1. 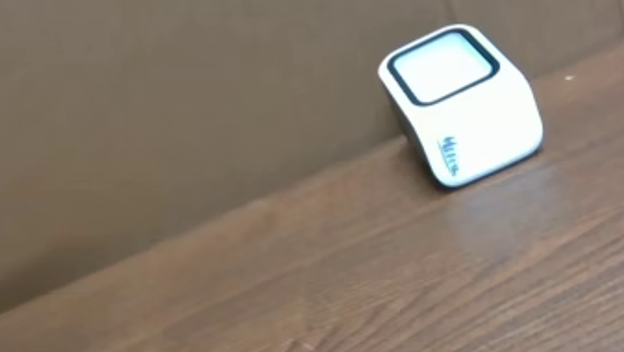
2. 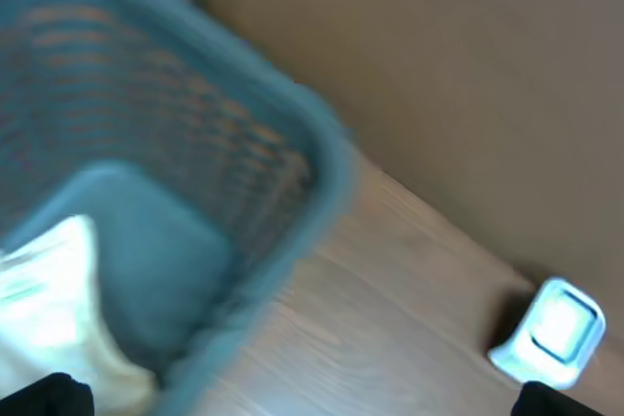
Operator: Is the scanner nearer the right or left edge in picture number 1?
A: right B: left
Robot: A
